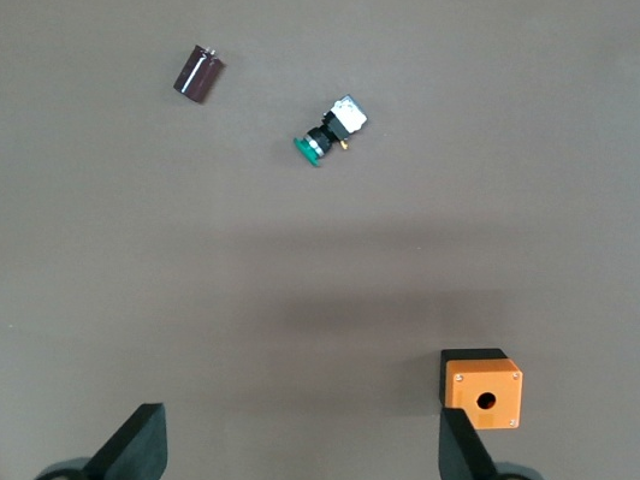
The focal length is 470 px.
Query: Say which is more distant from the camera: pixel (64,202) or pixel (153,421).
1: pixel (64,202) 2: pixel (153,421)
Result: 1
Query: What is the distance between the camera and pixel (614,444)?
1: 1246 millimeters 2: 583 millimeters
Result: 2
Query: How far back from the lens is pixel (213,167)?
1: 529 millimeters 2: 241 millimeters 3: 50 millimeters 4: 110 millimeters
Result: 1
Query: Depth check: is pixel (207,415) in front of pixel (176,54) from the camera's point of view?
1: Yes 2: No
Result: 2
Query: how far away is pixel (427,470) from the camera in this shot
1: 1223 millimeters 2: 2505 millimeters 3: 597 millimeters
Result: 3
Query: Give the 3D distance separating pixel (614,444) and pixel (153,421).
1: 354 millimeters 2: 103 millimeters 3: 654 millimeters 4: 191 millimeters
Result: 3
Query: How far is pixel (213,167) to pixel (427,470)?
1: 227 millimeters 2: 468 millimeters
Result: 2
